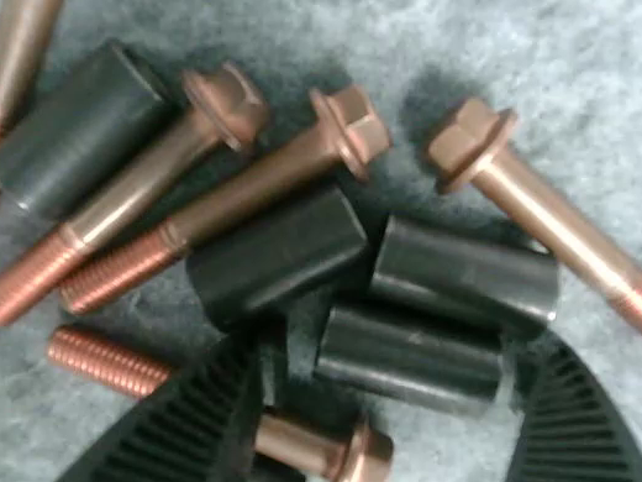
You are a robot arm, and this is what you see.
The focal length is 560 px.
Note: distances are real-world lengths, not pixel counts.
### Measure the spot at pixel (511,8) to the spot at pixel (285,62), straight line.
4 cm.

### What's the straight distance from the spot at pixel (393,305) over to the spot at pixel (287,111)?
4 cm.

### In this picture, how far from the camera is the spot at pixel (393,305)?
10 cm.

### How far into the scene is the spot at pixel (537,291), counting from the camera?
10 cm.

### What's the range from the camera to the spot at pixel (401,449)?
12 cm.

